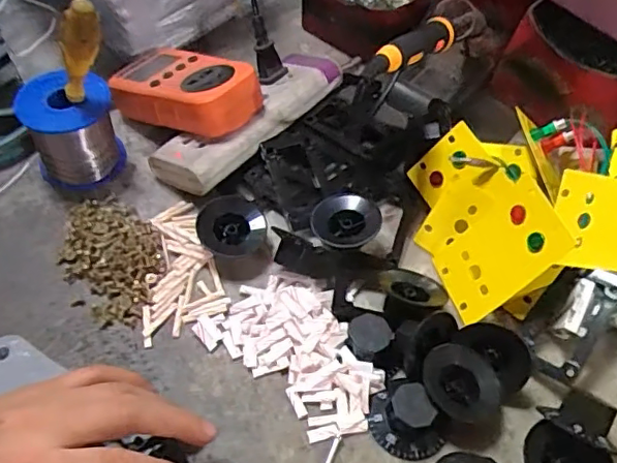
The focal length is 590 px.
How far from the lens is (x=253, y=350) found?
377 mm

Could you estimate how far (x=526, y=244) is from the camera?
37.5cm

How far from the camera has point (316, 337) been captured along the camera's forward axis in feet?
1.233

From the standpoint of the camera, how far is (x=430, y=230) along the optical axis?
43.5 cm

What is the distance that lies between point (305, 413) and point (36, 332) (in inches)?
7.06

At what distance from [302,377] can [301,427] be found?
0.029 metres

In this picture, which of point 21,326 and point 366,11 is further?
point 366,11

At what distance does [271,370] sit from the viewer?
0.371 meters

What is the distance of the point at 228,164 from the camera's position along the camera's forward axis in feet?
1.425

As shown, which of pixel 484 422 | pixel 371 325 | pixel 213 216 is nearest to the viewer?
pixel 484 422

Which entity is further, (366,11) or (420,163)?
(366,11)

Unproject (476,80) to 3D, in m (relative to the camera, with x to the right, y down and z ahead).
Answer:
(0.153, -0.137, 0.536)

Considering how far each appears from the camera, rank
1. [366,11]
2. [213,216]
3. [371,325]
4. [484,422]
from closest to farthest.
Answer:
[484,422] < [371,325] < [213,216] < [366,11]

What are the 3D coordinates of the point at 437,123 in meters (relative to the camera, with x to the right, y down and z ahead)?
(0.101, -0.084, 0.461)

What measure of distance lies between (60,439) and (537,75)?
439mm

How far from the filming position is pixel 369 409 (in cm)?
36.1

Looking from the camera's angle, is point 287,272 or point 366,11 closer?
point 287,272

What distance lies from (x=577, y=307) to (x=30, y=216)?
384 millimetres

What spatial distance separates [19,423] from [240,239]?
0.180 m

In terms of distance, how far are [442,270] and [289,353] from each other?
0.130 m

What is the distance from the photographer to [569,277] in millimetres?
392

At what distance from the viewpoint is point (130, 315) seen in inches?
15.18

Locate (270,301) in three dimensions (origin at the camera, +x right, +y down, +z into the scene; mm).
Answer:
(-26, 47, 395)
